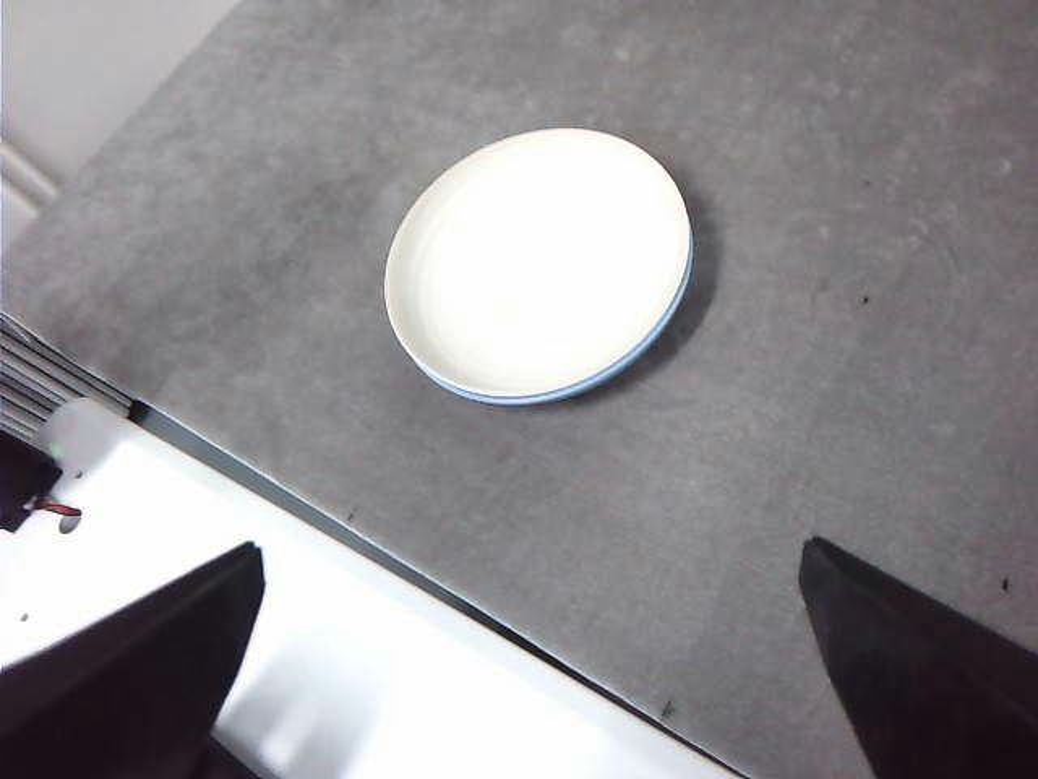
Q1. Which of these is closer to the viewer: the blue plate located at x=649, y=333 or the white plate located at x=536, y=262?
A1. The blue plate.

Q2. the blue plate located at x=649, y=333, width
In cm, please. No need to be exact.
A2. 20 cm.

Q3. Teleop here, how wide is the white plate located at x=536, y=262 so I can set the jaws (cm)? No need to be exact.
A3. 20 cm.

